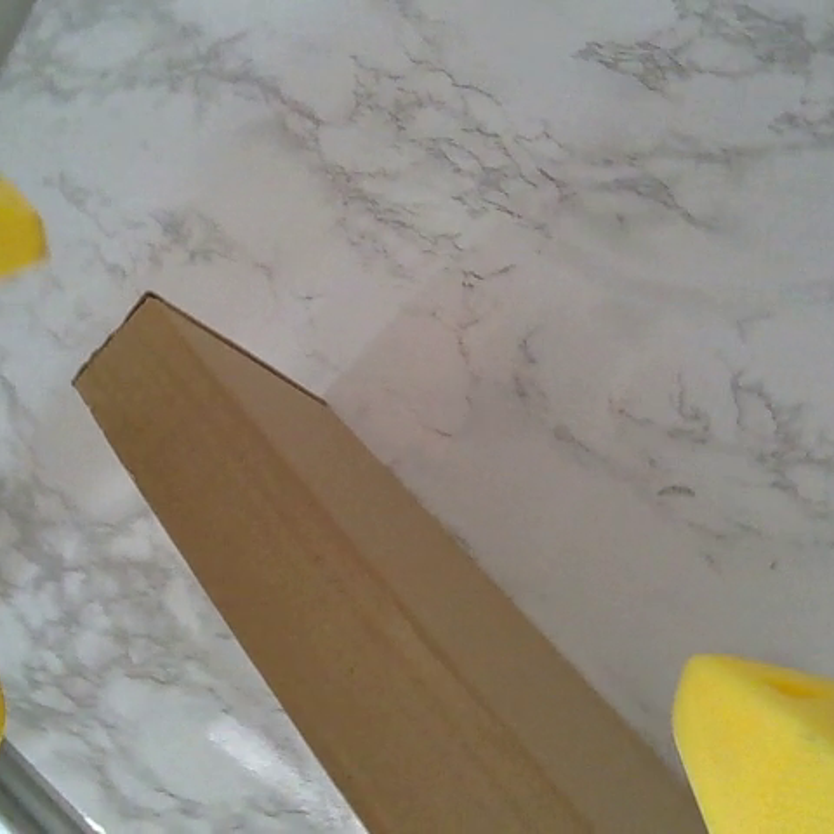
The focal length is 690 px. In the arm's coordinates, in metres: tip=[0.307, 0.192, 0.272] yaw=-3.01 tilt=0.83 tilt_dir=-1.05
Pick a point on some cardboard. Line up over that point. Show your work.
Cardboard: pixel (447, 720)
Going straight down, the gripper lands at: (532, 664)
Gap right in the image ≈ -0.010 m
Gap up in the image ≈ -0.012 m
Image right, in the arm's axes = (cos(yaw), sin(yaw)) = (cos(-3.01), sin(-3.01)) = (-0.991, -0.131)
Image up, in the arm's axes = (-sin(yaw), cos(yaw)) = (0.131, -0.991)
Move = gap right × image right + gap up × image up = -0.010 × (-0.991, -0.131) + (-0.012) × (0.131, -0.991) = (0.008, 0.013) m
Goal = tip + move = (0.307, 0.192) + (0.008, 0.013) = (0.315, 0.205) m
Distance to move = √(0.008² + 0.013²) = 0.015 m
Already lined up (within 0.02 m)? 0.015 < 0.02, so yes
